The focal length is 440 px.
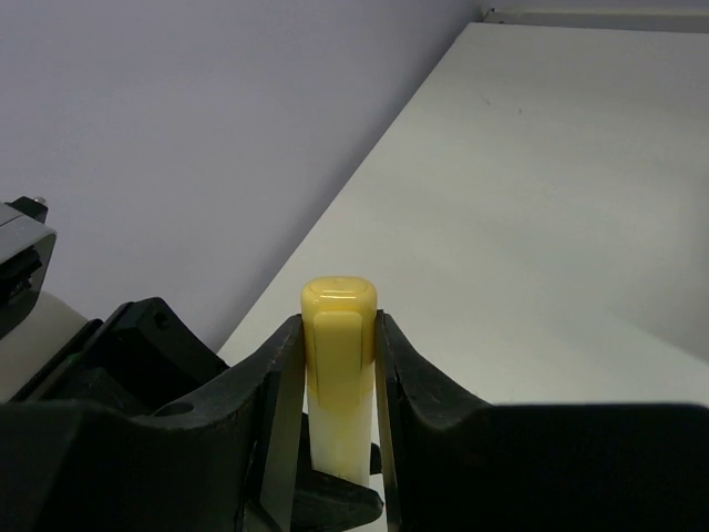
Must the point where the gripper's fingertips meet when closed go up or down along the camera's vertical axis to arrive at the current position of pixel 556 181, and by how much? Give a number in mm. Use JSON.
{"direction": "up", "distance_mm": 112}

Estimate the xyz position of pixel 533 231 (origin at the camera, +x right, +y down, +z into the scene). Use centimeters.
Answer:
(18.3, -3.9, 45.1)

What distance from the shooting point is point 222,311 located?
0.65 metres

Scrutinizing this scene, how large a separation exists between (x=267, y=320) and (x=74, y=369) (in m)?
0.47

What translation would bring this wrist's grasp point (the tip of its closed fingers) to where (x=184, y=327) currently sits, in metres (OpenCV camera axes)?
(-0.065, 0.005, 0.029)

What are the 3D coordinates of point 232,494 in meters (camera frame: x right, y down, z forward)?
(-0.018, 0.033, 0.063)

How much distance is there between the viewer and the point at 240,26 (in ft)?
1.62

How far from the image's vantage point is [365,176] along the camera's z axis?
0.63m

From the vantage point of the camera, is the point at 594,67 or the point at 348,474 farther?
the point at 594,67

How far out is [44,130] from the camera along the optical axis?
431mm

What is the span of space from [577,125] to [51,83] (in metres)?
0.54

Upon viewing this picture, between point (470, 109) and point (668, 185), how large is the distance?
26.2cm

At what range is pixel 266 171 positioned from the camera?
23.26 inches

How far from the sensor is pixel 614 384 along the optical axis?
0.35m

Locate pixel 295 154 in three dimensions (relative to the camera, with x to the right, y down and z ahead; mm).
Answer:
(-85, -159, 606)

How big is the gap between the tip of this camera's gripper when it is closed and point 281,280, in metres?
0.49

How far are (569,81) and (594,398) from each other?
1.195ft

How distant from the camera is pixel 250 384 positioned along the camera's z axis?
89 mm

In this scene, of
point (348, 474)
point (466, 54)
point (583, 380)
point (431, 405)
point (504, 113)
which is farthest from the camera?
point (466, 54)

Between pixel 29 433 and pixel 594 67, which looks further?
pixel 594 67

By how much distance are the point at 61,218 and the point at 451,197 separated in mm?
442

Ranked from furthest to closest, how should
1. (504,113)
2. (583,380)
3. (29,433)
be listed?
(504,113)
(583,380)
(29,433)

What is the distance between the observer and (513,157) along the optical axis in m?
0.50

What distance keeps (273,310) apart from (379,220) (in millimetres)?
193

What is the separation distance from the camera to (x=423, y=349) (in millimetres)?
460

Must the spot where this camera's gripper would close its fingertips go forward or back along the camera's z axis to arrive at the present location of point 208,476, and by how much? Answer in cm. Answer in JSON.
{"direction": "back", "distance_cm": 9.4}
